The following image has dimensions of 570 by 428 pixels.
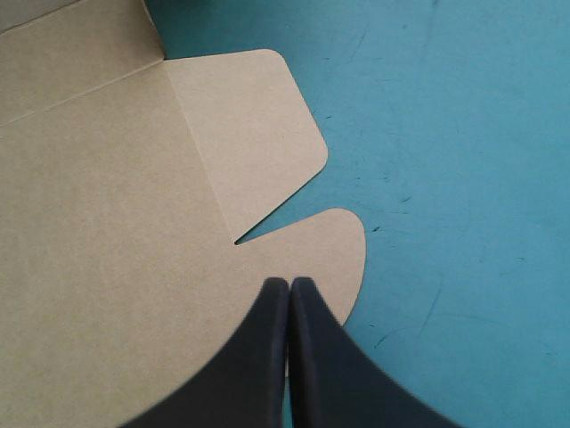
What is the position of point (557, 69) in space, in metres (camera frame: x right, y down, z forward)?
(0.219, -0.098, 0.354)

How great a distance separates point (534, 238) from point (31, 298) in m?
0.358

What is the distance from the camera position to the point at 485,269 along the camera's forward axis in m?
0.313

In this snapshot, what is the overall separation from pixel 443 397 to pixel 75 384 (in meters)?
0.240

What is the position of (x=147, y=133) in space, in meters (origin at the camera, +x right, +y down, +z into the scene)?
(-0.112, -0.049, 0.361)

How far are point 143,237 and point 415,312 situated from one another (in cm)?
20.2

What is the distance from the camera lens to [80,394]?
286 mm

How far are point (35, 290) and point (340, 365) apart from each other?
301 mm

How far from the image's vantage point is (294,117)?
363 mm

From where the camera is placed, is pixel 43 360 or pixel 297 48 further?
pixel 297 48

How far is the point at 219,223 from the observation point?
0.330 metres

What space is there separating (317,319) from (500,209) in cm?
27.7

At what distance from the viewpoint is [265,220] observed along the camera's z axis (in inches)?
13.21

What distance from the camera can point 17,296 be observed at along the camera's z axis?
311 mm

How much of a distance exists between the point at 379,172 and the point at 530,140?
116 mm

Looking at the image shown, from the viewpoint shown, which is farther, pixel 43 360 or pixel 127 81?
pixel 127 81

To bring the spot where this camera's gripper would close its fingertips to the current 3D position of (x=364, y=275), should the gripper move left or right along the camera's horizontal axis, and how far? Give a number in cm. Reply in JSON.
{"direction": "right", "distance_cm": 5.7}

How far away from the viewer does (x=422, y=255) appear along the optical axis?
1.048 ft

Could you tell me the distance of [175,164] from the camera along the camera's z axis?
34.9cm

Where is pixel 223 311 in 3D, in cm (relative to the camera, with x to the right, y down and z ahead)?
(-4.1, 8.2, 30.5)

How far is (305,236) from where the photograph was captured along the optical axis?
32.7cm

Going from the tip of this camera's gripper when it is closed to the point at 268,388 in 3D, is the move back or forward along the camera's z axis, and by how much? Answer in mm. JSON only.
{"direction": "back", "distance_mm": 53}

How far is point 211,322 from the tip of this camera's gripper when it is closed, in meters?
0.195

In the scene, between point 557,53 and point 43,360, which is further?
point 557,53

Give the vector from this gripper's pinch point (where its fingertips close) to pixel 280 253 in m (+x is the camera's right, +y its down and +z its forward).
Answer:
(-0.004, 0.012, 0.200)
